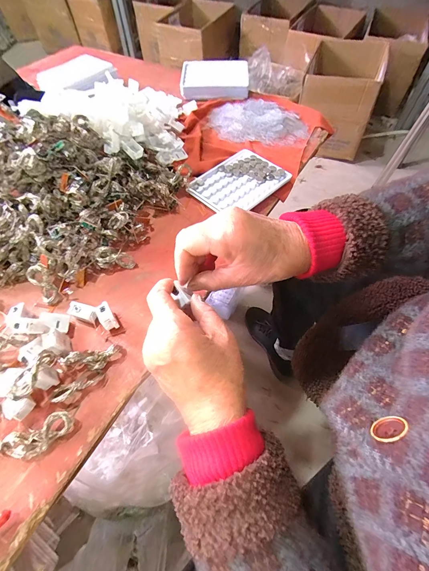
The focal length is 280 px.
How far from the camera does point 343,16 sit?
1401 mm

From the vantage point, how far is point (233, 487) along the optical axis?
18.5 centimetres

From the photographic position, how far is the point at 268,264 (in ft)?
0.79

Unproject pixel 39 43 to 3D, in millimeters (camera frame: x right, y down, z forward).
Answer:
(-1275, -1769, 2038)

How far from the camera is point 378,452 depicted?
0.18 meters

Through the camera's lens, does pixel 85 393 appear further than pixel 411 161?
No

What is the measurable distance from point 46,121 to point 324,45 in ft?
5.14

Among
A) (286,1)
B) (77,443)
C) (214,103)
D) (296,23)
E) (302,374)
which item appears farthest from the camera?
(286,1)

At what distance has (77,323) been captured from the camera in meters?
0.30

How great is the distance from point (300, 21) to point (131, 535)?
7.110 ft

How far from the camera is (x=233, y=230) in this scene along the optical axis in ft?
0.73

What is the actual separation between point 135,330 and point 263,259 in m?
0.16

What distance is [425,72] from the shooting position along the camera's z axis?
123.8cm

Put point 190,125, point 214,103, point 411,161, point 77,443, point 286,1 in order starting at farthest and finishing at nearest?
point 286,1 > point 411,161 > point 214,103 > point 190,125 > point 77,443

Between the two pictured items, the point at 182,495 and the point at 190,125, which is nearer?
the point at 182,495

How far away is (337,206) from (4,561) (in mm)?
391

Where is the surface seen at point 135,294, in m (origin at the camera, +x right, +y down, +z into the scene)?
(-0.091, 0.010, 0.324)

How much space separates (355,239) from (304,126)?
0.36 metres

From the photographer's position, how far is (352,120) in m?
1.12

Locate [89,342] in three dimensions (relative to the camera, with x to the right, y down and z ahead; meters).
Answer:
(-0.131, 0.060, 0.292)

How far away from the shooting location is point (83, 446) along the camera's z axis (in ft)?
0.80

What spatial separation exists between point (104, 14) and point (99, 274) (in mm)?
2306
